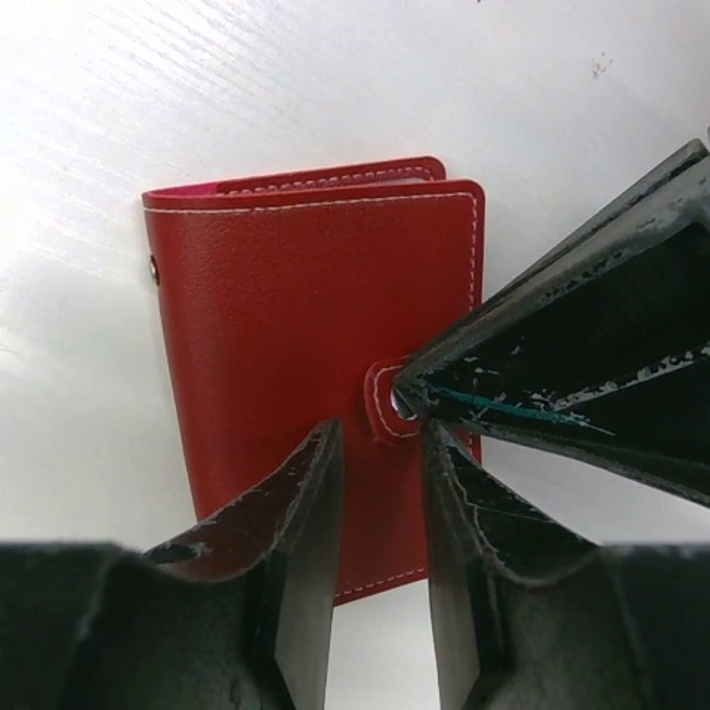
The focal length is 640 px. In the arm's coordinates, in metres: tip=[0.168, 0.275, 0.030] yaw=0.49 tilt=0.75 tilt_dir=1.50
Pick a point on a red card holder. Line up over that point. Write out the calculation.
Red card holder: at (318, 262)
Spot straight below the gripper: (340, 398)
Error right in the picture ≈ -0.012 m
Error up in the picture ≈ 0.039 m
Picture right, in the arm's axes = (cos(yaw), sin(yaw)) = (cos(0.49), sin(0.49)) = (0.882, 0.471)
Picture up, in the arm's axes = (-sin(yaw), cos(yaw)) = (-0.471, 0.882)
Move = error right · picture right + error up · picture up = -0.012 · (0.882, 0.471) + 0.039 · (-0.471, 0.882) = (-0.029, 0.029) m
Target = tip + move = (0.168, 0.275) + (-0.029, 0.029) = (0.139, 0.304) m
Distance to move = √((-0.029)² + 0.029²) = 0.041 m
Already lined up (within 0.02 m)? 0.041 ≥ 0.02, so no
